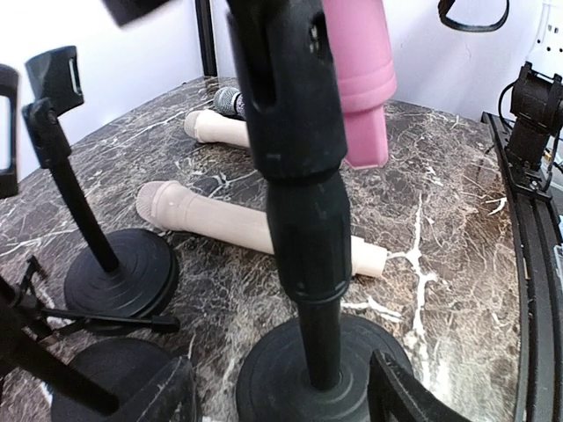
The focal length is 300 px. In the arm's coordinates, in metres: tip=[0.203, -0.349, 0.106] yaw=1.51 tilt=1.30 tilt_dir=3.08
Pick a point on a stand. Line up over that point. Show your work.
Stand: at (124, 276)
Where the gripper would land: (284, 417)
Gap right in the picture ≈ -0.128 m
Gap up in the picture ≈ 0.102 m
Picture right, in the arm's axes = (cos(yaw), sin(yaw)) = (cos(1.51), sin(1.51)) = (0.061, 0.998)
Picture up, in the arm's axes = (-sin(yaw), cos(yaw)) = (-0.998, 0.061)
Move = gap right × picture right + gap up × picture up = -0.128 × (0.061, 0.998) + 0.102 × (-0.998, 0.061) = (-0.110, -0.122) m
Target = tip + move = (0.203, -0.349) + (-0.110, -0.122) = (0.093, -0.471) m
Distance to move = √((-0.110)² + (-0.122)²) = 0.164 m
Lined up already (within 0.02 m)? 0.164 ≥ 0.02, so no
